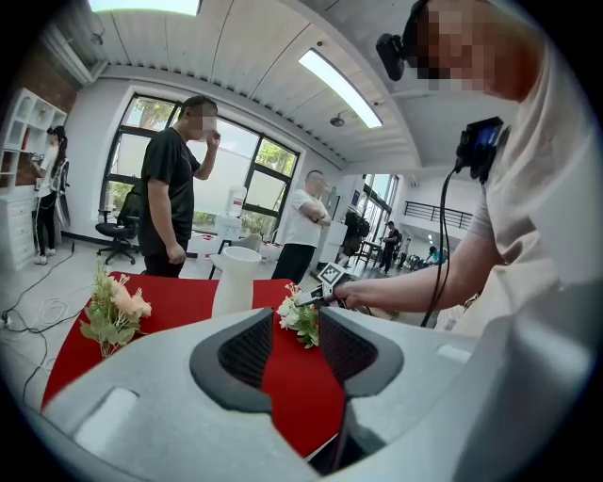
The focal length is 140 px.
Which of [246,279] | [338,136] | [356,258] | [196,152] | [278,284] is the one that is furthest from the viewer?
[356,258]

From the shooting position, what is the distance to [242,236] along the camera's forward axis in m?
3.050

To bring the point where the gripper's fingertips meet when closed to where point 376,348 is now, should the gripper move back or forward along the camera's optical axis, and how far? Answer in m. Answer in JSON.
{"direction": "back", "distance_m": 0.055}

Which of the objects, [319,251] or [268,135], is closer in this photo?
[268,135]

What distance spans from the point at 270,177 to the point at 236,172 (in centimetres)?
71.7

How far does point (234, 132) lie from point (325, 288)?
312.7 cm

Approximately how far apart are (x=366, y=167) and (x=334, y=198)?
1.090m

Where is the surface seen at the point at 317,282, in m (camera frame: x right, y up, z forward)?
(0.407, -0.914, 2.840)

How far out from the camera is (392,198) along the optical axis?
470.7cm

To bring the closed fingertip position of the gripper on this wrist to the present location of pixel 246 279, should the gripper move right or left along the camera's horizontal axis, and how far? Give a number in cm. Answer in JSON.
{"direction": "left", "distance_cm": 11.0}

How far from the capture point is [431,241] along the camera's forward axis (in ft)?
12.882

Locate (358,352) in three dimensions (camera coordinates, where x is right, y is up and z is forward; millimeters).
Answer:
(33, -63, 62)

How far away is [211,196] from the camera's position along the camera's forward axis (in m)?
2.409

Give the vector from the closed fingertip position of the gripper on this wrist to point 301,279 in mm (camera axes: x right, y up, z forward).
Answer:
(24, -402, 1451)

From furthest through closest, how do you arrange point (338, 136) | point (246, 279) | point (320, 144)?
point (320, 144) > point (338, 136) > point (246, 279)

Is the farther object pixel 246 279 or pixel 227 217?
pixel 227 217

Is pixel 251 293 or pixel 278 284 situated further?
pixel 278 284

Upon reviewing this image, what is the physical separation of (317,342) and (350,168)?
12.452 feet

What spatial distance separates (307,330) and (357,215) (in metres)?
3.560

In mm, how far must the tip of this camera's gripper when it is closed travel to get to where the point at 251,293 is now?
219

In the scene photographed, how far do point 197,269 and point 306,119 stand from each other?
10.245ft

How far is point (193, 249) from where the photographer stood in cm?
212.7

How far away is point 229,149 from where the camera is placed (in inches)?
90.47

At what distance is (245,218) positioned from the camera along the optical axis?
294.2 cm

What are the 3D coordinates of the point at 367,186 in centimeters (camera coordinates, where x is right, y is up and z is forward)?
(231.8, 172.4, 431.9)

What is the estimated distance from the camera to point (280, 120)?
2190 mm

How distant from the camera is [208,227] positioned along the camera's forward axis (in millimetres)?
2572
